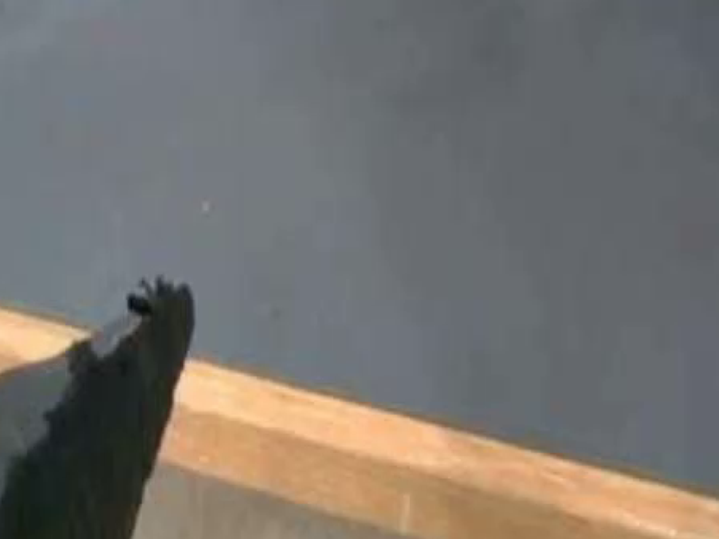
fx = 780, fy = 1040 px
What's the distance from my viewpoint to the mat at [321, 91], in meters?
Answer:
0.345 m.
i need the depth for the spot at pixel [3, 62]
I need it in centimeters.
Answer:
It's about 37.7 cm away.
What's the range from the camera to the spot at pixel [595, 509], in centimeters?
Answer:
Approximately 20.0 cm.
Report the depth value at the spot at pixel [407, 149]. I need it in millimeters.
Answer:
I'd say 314 mm.
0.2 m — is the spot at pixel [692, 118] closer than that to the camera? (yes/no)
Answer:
no
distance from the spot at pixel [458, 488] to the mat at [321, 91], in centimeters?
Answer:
About 17.4 cm, straight-line.
